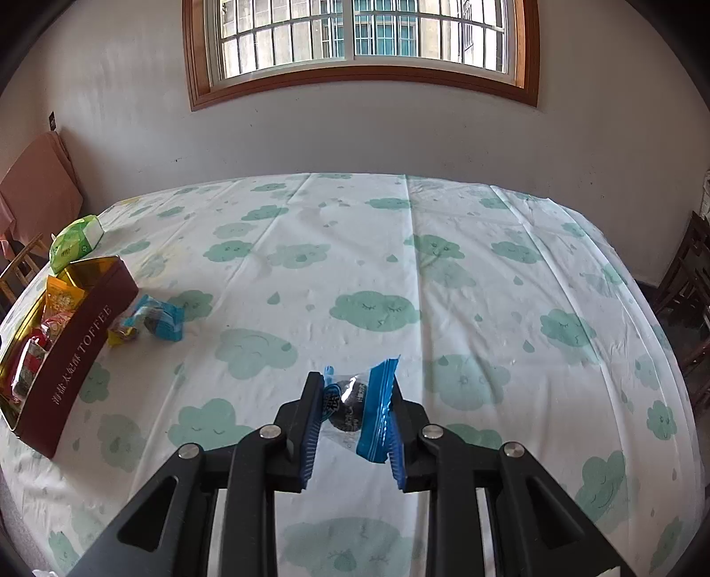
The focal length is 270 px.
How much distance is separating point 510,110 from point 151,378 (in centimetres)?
128.8

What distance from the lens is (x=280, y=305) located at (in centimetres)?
22.9

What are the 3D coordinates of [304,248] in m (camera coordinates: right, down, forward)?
(-0.050, -0.064, 0.291)

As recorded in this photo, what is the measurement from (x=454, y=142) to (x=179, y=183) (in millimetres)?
1410

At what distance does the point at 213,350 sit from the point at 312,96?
1.113 m

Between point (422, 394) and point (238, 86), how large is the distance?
134.3cm

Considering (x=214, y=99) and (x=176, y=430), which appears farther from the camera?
(x=214, y=99)

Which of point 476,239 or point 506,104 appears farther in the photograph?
point 506,104

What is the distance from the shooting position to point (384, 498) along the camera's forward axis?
4.76 inches

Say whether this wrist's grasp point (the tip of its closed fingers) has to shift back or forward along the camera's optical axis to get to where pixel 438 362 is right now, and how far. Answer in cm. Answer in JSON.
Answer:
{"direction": "forward", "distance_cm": 5.4}

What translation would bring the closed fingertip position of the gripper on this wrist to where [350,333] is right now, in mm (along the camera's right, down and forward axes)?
(-1, -17, 76)

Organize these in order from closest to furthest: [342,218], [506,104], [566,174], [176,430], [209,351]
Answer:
[176,430], [209,351], [342,218], [506,104], [566,174]

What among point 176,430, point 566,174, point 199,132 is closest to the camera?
point 176,430

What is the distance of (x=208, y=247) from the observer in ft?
1.013

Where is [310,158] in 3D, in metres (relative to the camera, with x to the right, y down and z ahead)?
(-0.170, -0.644, 1.052)

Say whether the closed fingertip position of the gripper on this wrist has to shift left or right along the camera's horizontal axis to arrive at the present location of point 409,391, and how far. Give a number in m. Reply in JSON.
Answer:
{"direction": "right", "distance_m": 0.038}

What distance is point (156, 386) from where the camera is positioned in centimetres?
17.0

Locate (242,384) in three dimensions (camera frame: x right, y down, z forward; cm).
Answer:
(-7.4, 5.4, 17.5)

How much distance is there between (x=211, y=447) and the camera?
141 mm

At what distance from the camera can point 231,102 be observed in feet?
2.941

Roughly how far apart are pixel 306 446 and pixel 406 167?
1150mm

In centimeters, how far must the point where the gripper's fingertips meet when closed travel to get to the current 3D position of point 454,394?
8.0

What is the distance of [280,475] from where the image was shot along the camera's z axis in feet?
0.205

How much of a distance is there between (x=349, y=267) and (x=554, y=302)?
21.5cm

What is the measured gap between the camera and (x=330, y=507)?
0.118 meters

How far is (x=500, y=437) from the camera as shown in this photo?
0.139 m

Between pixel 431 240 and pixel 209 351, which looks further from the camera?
pixel 431 240
